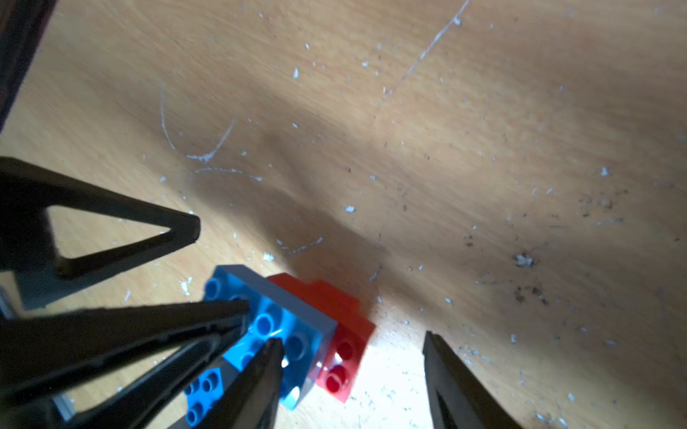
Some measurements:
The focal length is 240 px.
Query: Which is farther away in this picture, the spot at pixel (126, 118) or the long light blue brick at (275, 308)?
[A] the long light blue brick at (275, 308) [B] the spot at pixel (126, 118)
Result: B
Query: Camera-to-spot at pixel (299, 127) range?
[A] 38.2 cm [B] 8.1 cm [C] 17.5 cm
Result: C
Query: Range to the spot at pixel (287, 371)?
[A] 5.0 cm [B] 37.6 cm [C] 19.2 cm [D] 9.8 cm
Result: D
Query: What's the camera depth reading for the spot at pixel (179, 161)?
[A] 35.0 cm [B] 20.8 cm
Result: B
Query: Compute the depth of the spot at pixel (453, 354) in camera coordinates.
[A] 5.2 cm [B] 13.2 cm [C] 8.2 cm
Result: C
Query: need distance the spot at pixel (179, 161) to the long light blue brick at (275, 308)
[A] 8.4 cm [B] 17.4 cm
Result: B
